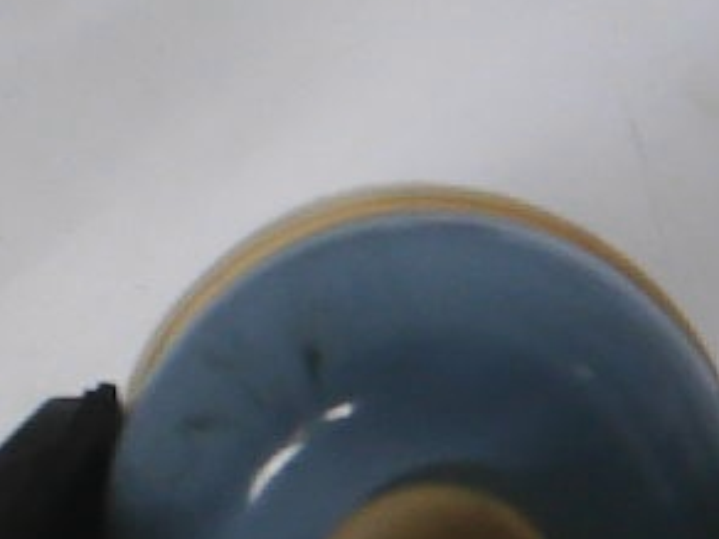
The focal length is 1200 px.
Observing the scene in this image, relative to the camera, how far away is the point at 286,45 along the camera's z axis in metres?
0.242

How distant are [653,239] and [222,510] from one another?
156 millimetres

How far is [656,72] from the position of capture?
240mm

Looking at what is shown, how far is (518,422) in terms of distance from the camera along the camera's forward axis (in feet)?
0.304

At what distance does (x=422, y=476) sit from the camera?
9.1cm

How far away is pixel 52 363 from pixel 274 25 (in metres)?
0.078

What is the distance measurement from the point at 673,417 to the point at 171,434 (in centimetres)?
4.1

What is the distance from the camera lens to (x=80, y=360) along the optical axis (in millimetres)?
230

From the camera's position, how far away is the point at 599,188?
0.772 feet

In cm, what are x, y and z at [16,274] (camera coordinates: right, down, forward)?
(-6.5, 0.1, 23.3)

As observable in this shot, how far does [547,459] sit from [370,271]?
0.068 feet

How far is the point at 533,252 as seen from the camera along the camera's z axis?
10.2 cm

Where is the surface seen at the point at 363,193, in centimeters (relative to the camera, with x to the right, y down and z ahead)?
(0.1, -1.5, 23.1)

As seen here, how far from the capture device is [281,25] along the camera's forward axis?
24.3 centimetres

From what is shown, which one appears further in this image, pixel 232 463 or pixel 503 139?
pixel 503 139

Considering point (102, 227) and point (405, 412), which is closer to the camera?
point (405, 412)

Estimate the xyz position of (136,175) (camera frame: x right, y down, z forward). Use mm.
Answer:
(-43, -18, 237)

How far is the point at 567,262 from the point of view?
103 mm
